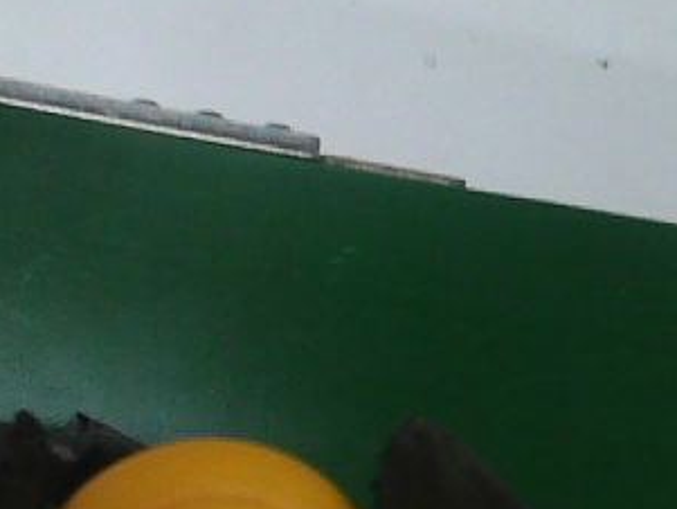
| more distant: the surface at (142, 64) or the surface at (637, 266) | the surface at (142, 64) |
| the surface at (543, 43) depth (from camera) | 0.329 meters |
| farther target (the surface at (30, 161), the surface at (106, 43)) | the surface at (106, 43) |
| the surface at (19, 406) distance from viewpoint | 0.191 meters |
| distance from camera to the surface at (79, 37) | 0.282 meters |
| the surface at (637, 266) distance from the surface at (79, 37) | 0.148 meters |
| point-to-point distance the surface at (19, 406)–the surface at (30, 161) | 0.046 meters |
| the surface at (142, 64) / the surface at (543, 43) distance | 0.119 meters |
